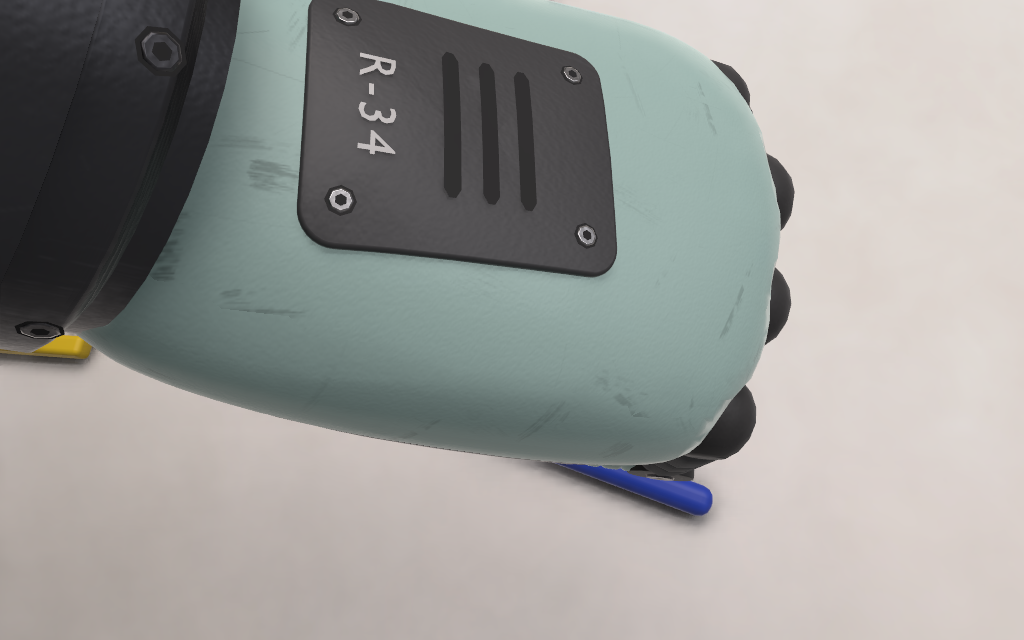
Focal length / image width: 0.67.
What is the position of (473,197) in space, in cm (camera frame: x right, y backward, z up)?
(-0.5, -8.2, 1.5)

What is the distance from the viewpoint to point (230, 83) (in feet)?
0.25

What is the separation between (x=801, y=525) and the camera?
0.31 meters

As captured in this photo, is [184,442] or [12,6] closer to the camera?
[12,6]

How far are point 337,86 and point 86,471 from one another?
34.8 centimetres

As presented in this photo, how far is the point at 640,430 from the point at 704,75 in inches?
2.34

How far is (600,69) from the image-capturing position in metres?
0.10

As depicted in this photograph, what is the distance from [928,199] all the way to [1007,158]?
0.156 feet

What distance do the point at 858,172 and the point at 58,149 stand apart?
379 millimetres

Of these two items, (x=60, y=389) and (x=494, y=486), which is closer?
(x=494, y=486)

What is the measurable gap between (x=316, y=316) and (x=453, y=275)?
0.02 meters

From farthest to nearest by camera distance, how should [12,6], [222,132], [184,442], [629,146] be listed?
[184,442] > [629,146] > [222,132] > [12,6]

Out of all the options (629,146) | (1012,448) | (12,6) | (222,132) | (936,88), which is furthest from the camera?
(936,88)

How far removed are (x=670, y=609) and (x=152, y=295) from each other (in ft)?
0.93

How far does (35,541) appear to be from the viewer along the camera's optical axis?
0.34 meters

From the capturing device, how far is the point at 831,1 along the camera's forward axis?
0.40 metres

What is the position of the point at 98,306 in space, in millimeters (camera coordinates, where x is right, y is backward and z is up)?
(-43, -71, 1)

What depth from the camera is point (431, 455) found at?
1.092 feet

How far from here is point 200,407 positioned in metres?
0.35

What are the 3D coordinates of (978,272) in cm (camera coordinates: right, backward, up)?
(22.7, -33.6, 2.3)

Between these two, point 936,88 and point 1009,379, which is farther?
point 936,88

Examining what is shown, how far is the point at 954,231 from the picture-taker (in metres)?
0.34

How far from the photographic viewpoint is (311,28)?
8.0 cm
